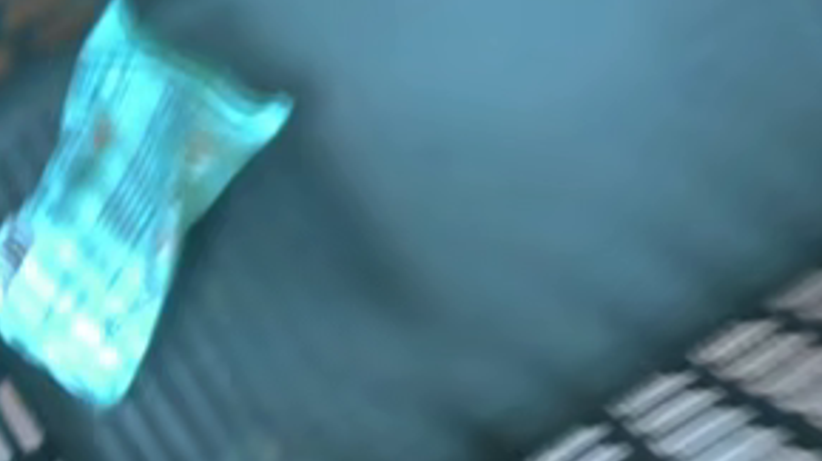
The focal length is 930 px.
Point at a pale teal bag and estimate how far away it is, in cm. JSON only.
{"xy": [163, 129], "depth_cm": 33.2}
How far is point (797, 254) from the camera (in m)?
0.36
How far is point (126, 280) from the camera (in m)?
0.33
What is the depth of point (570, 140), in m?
0.37
